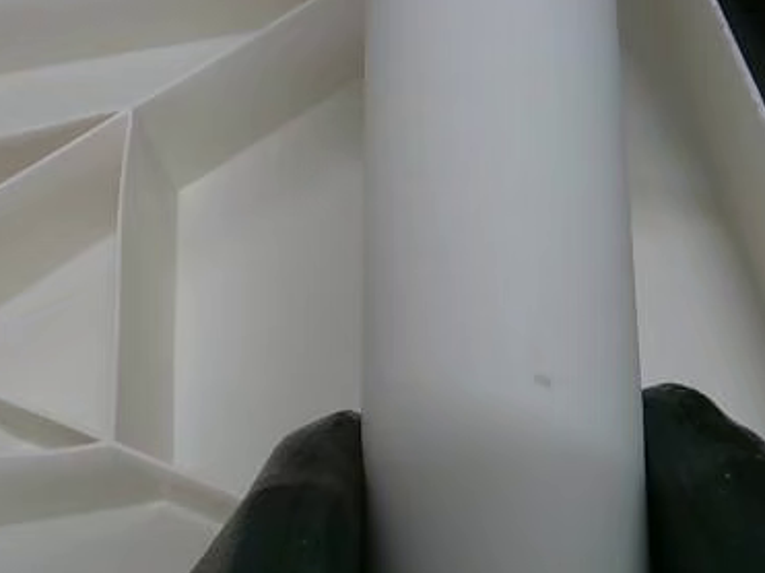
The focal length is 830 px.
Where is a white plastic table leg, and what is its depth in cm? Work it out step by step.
Pixel: (504, 431)
Opposite edges: (363, 394), (637, 387)
Size in the image = √((637 − 363)² + (394 − 387)²) = 274 px
Real size ≈ 2.7 cm
Depth = focal length × real size / size in the image = 830 × 2.7 / 274 = 8.2 cm
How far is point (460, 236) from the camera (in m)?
0.082
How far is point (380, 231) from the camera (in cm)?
8.8
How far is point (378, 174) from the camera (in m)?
0.090
